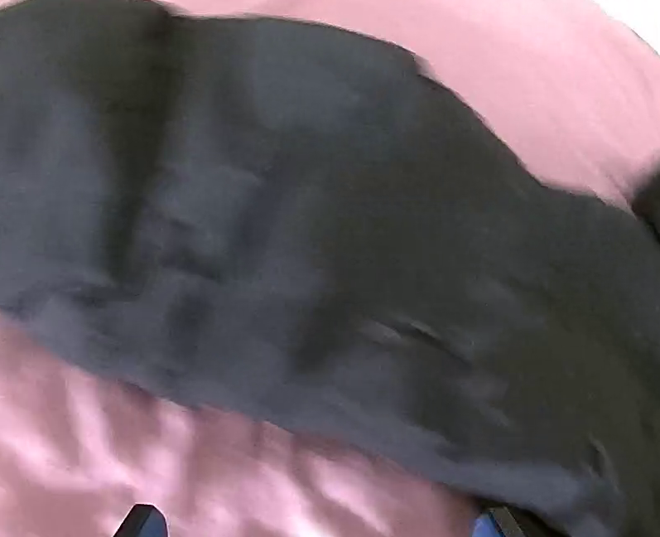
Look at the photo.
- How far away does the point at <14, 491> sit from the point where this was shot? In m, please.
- 0.126m.
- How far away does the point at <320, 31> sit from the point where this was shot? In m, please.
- 0.212m.
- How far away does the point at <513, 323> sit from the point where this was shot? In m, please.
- 0.196m.
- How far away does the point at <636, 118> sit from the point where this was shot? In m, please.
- 0.626m.
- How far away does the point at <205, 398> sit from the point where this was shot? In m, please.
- 0.166m.
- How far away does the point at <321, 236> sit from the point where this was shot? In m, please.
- 0.175m.
